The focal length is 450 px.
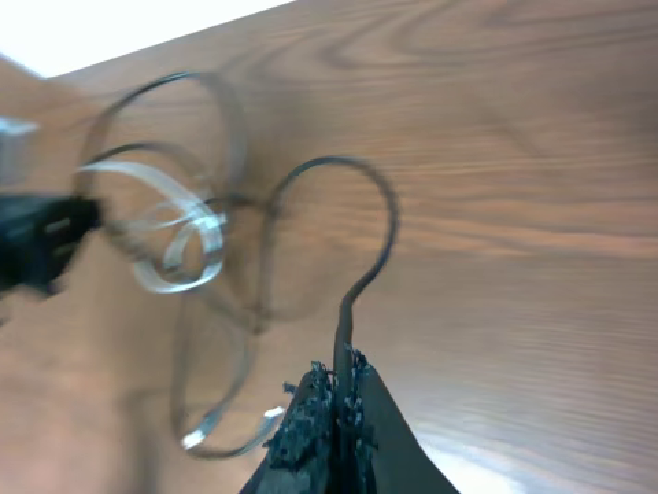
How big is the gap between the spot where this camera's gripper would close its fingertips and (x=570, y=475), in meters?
0.318

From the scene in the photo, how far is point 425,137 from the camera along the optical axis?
0.454 m

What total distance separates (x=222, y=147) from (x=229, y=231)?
125 millimetres

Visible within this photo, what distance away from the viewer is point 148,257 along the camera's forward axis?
0.617 metres

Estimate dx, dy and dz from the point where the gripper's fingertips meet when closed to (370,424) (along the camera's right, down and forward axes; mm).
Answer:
(7, -6, -25)

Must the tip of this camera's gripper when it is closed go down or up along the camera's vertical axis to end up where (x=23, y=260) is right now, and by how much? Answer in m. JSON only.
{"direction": "up", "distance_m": 0.025}

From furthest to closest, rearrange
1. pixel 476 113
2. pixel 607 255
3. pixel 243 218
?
pixel 243 218 > pixel 476 113 > pixel 607 255

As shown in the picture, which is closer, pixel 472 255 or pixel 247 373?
pixel 472 255

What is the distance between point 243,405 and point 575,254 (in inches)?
14.02

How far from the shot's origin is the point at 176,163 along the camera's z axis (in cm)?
64.0

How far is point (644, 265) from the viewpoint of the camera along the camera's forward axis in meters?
0.334

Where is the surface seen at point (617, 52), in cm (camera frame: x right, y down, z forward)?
(25.0, -16.8, 38.2)

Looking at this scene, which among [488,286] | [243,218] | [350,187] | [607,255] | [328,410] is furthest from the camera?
[243,218]

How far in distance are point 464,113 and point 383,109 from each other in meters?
0.091

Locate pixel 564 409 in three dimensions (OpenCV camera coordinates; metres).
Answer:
(0.179, 0.123, 0.336)

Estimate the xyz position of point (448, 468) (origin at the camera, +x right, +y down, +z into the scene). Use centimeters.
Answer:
(9.9, 18.2, 36.5)

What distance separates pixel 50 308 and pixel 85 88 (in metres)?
0.418

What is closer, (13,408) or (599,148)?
(599,148)

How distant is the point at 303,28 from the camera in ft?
1.910

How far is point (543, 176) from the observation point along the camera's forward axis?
38.7cm

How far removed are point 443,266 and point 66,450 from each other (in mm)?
567

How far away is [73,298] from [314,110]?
47.3 centimetres

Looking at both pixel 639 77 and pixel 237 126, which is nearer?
pixel 639 77

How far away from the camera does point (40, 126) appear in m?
0.884

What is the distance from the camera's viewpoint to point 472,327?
1.260 feet

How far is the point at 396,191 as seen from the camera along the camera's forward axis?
1.489 feet

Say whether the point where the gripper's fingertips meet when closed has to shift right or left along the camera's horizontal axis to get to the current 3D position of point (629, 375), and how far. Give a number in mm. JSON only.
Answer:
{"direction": "right", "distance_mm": 220}
